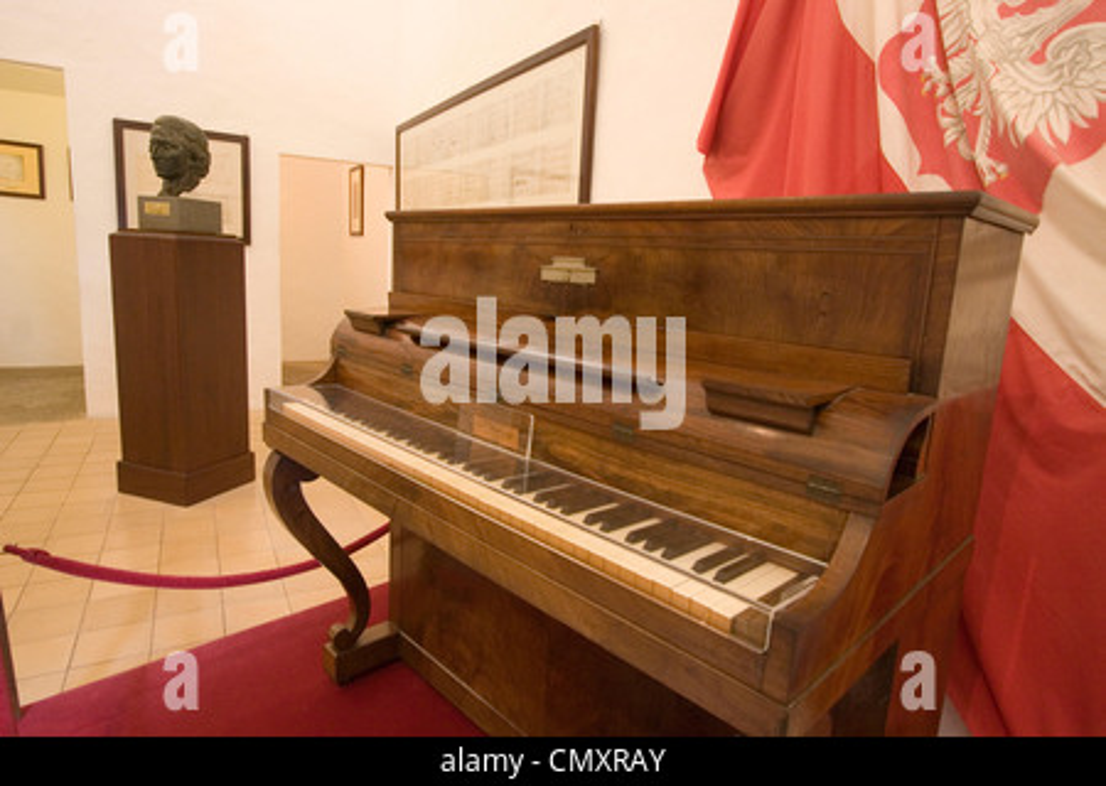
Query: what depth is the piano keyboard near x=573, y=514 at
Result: The depth is 43.1 in.
